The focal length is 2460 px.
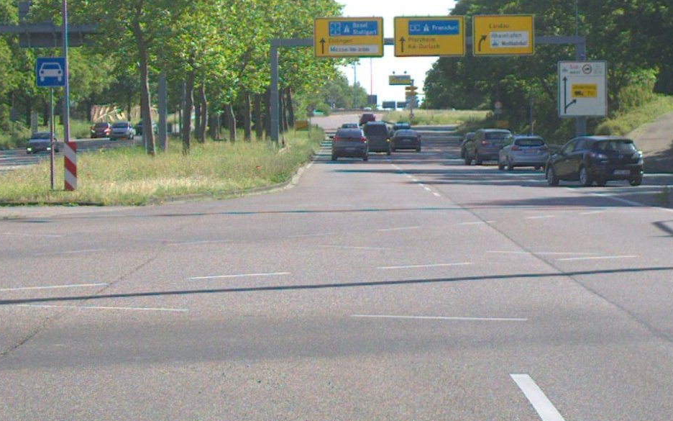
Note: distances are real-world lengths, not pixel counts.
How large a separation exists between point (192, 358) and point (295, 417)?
3.29m

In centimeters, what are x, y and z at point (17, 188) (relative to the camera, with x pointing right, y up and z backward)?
(-643, 44, -4957)

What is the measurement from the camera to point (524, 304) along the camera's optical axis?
858 inches

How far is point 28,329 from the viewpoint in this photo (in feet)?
62.0

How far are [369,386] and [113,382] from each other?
1.57 m

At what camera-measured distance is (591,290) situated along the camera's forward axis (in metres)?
23.8

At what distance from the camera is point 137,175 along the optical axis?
55.6 m

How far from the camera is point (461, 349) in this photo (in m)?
17.5

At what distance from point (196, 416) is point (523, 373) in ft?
10.1

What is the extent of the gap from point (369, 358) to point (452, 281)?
8.46 m

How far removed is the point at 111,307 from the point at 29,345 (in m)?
3.44

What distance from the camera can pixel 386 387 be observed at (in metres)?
15.1

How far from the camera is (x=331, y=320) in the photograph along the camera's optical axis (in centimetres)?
1991

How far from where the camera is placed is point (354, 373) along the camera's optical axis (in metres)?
15.7

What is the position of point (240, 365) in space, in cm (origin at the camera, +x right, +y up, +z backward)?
(-63, -102, -1620)

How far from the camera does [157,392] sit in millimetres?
14564

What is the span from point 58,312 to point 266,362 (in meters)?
4.38

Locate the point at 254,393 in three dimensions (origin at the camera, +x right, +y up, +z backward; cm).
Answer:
(-48, -107, -1452)
